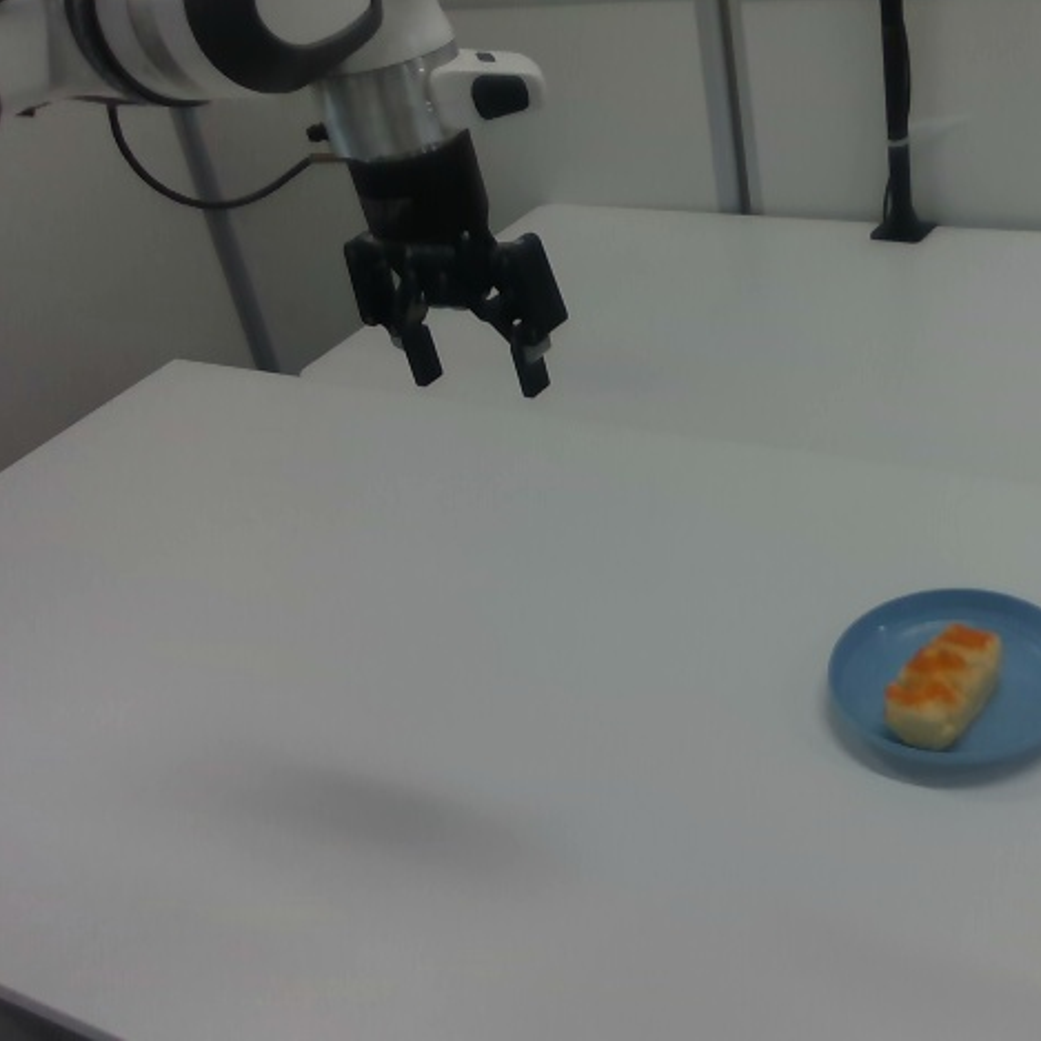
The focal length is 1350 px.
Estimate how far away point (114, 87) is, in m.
0.72
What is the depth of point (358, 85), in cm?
74.8
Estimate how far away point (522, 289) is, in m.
0.81
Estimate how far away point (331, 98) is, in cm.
75.9
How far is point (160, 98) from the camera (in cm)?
72.2
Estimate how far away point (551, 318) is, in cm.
83.1
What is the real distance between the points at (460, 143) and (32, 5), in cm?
23.4
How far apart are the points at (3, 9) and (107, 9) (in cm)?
5.1
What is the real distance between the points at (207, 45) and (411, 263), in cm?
20.9
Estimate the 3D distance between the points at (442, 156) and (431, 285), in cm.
9.0
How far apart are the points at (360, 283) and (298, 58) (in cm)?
21.7
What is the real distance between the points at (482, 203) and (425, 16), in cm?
11.3
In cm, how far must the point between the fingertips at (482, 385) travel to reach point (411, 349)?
5.3
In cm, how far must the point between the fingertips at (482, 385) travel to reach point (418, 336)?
5.5
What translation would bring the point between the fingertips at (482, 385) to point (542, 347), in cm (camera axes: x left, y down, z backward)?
-4.5, -2.0, 4.0
